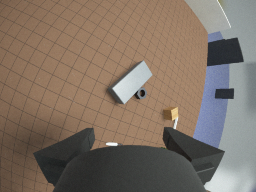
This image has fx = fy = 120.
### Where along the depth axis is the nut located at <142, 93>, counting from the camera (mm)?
292mm

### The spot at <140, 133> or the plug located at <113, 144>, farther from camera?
the spot at <140, 133>

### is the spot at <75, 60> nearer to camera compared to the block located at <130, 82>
yes

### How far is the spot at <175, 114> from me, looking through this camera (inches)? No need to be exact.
13in

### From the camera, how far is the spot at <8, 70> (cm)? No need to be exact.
14cm

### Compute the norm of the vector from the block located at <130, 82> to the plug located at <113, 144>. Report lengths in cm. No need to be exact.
14cm

